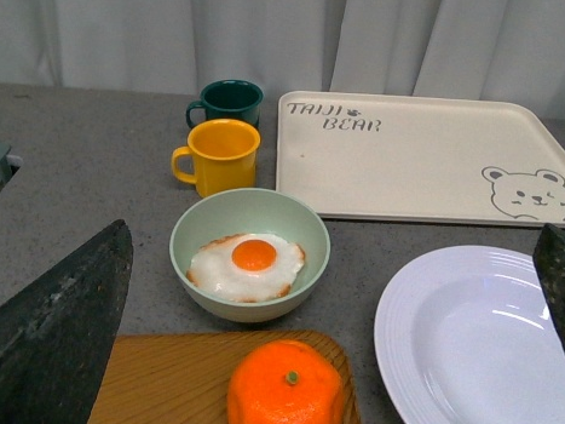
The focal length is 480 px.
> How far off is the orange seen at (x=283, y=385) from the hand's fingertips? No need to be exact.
22 centimetres
